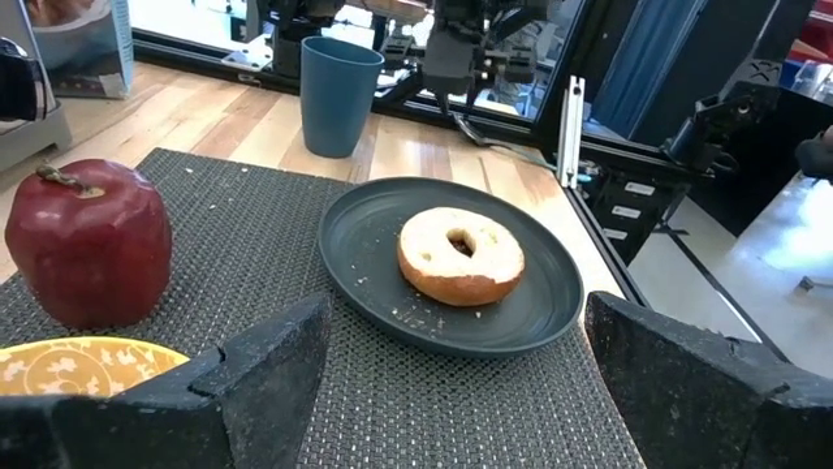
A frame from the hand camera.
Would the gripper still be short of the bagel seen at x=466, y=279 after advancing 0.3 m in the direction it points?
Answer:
No.
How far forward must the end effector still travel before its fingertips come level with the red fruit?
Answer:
0.073 m.
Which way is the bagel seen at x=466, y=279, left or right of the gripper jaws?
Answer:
Right.
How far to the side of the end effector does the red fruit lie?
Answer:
Left: 0.153 m.
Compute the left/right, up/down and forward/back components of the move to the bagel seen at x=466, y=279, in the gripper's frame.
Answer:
Right: 0.019 m / down: 0.064 m / forward: 0.153 m.
